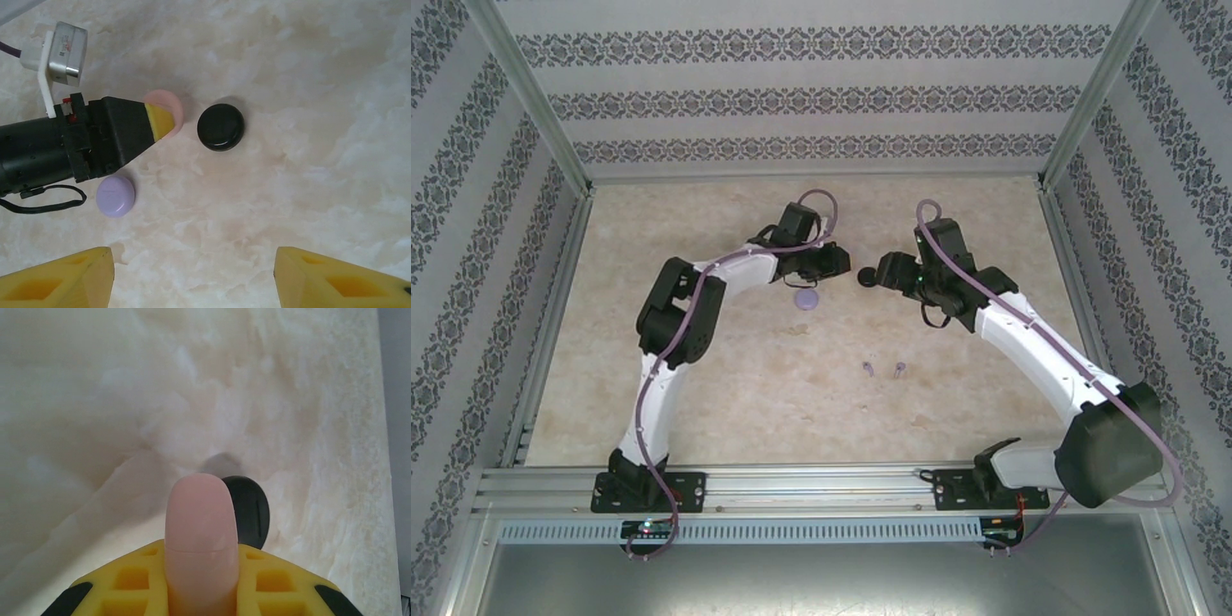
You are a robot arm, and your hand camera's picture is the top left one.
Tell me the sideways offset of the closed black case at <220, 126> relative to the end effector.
For the closed black case at <220, 126>: 2.8 centimetres to the right.
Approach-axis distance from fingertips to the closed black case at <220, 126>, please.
Close to 18.4 centimetres.
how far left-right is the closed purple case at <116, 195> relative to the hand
About 8.6 centimetres to the left, I think.
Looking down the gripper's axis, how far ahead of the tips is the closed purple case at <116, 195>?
Looks like 18.7 centimetres.
